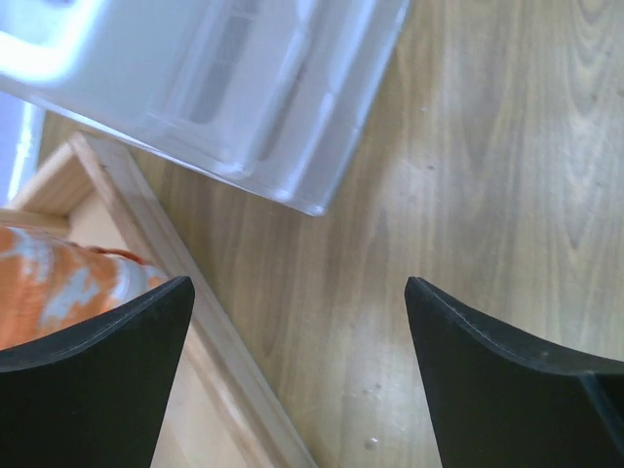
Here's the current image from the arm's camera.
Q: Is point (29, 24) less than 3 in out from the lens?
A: no
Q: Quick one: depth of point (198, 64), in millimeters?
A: ~130 mm
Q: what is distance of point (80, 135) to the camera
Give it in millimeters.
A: ~327 mm
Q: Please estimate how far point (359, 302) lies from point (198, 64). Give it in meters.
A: ~0.211 m
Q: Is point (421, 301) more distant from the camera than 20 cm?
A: no
